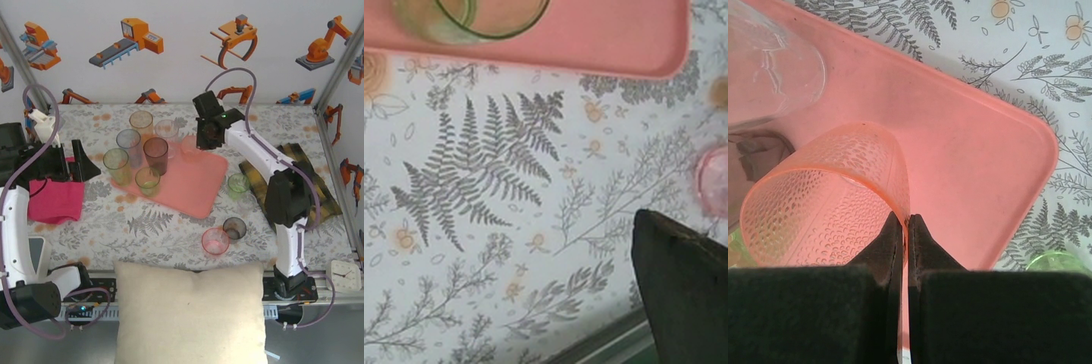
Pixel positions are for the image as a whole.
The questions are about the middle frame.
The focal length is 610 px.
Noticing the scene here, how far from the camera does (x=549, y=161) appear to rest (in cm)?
47.9

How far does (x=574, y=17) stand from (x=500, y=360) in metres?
0.27

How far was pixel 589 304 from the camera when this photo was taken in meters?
0.51

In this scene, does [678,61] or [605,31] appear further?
[678,61]

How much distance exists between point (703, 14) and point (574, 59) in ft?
0.48

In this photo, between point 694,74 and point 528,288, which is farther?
point 694,74

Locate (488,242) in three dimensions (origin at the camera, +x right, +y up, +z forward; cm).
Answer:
(-4.3, -4.5, 45.3)

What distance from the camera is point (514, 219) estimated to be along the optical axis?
0.46 metres

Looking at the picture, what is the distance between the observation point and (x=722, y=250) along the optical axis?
0.12 m

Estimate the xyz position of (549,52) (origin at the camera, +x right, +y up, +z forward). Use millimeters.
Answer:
(2, 100, 472)

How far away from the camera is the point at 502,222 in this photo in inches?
18.08

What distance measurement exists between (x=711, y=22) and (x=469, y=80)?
9.65 inches

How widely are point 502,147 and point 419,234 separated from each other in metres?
0.09

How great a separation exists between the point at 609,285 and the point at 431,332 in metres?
0.16

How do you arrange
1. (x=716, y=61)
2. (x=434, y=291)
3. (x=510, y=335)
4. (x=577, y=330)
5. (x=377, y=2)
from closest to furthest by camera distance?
1. (x=377, y=2)
2. (x=434, y=291)
3. (x=510, y=335)
4. (x=577, y=330)
5. (x=716, y=61)

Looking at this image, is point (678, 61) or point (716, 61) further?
point (716, 61)

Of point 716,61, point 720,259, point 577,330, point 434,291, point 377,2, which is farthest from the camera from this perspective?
point 716,61

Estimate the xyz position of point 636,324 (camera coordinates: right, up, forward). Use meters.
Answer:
(0.072, -0.116, 0.529)

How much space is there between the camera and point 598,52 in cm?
49.7

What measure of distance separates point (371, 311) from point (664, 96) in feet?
0.99

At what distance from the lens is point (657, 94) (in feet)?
1.75

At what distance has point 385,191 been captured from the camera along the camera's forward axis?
40.9 centimetres

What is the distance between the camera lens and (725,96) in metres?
0.58
